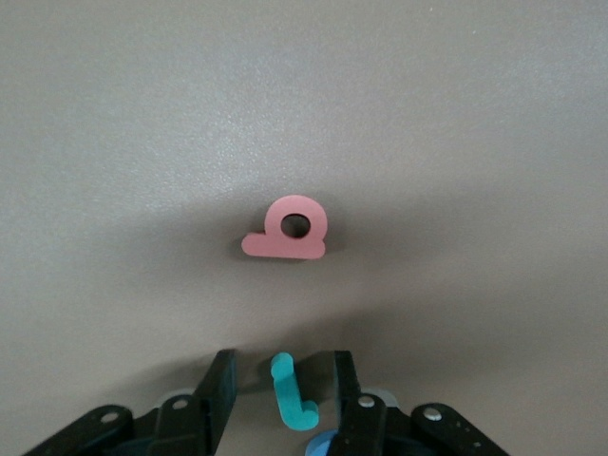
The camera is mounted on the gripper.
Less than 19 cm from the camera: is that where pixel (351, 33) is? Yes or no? yes
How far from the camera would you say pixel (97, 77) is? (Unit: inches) The distance from the camera to pixel (97, 77) is 5.5 in.
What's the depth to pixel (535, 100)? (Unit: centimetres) From the viewpoint of this photo, pixel (535, 100) is 15.6 cm away.
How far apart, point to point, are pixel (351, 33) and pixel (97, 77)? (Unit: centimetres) Pixel (351, 33) and pixel (97, 77) are 10.1 cm apart.
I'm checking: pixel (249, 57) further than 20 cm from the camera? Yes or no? no
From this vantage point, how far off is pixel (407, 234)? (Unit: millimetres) The camera is separated from pixel (407, 234) by 157 mm.
